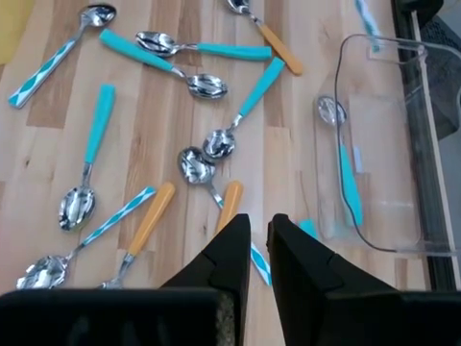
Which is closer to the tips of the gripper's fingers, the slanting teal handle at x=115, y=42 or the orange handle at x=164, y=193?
the orange handle
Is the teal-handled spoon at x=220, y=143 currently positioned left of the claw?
yes
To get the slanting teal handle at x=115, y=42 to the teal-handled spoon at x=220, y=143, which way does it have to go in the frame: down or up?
down
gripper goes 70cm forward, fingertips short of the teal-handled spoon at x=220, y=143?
no
